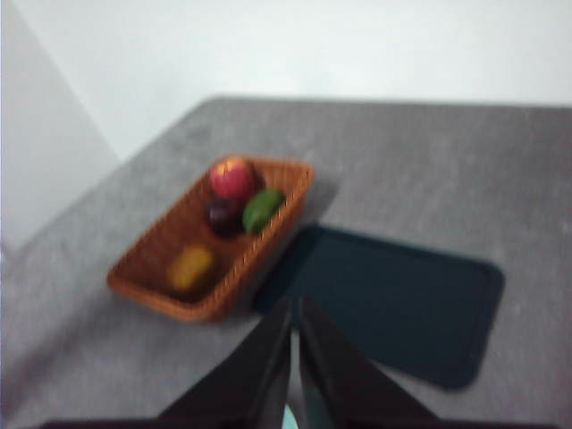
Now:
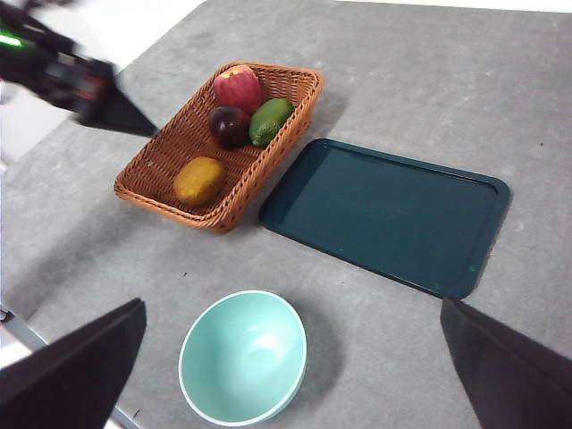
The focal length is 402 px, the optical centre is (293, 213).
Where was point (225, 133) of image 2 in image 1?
[219, 223]
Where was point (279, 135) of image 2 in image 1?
[271, 223]
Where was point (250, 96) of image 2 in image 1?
[243, 188]
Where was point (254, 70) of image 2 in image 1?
[247, 163]
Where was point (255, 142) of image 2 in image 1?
[248, 231]
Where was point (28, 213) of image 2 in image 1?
[18, 305]
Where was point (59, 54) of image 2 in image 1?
moved
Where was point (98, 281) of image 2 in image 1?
[84, 378]
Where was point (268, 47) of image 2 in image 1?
[262, 141]
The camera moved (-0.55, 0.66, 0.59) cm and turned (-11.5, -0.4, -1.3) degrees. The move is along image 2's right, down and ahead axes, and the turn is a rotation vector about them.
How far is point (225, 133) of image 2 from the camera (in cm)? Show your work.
Same point in image 1: (219, 223)
Lens distortion: small
Corrected for the turn = (219, 223) rotated by (11.5, 0.4, 1.3) degrees = (221, 140)
Parallax in y = 140 - 133 = 7 px, too small to triangulate
Depth by eye ≈ 55.9 cm
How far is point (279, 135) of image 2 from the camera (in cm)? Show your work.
Same point in image 1: (271, 223)
Lens distortion: small
Corrected for the turn = (271, 223) rotated by (11.5, 0.4, 1.3) degrees = (274, 141)
Parallax in y = 141 - 135 = 6 px, too small to triangulate
Depth by eye ≈ 51.5 cm
